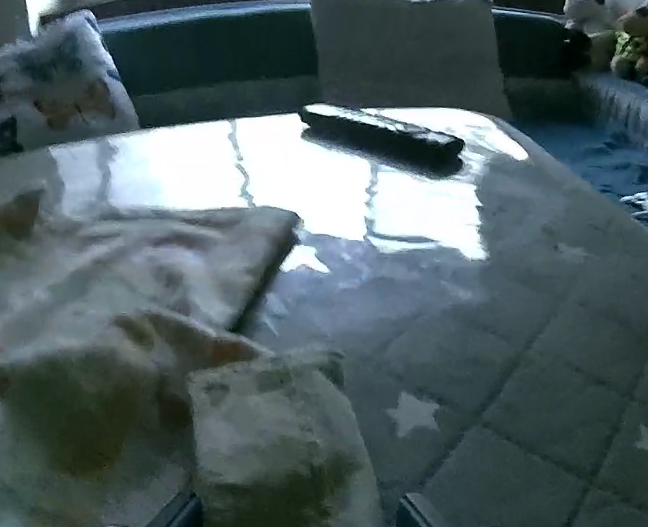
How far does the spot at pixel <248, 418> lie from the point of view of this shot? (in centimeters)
That's 17.6cm.
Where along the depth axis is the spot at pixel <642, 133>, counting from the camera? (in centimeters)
That's 147.9cm.
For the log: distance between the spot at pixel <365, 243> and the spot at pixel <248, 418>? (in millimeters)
Straight line: 175mm.
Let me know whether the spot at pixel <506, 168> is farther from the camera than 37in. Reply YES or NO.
NO.
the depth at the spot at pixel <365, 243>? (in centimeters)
Roughly 33.3cm.
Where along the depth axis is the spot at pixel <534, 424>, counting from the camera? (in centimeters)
It's 20.5cm away.
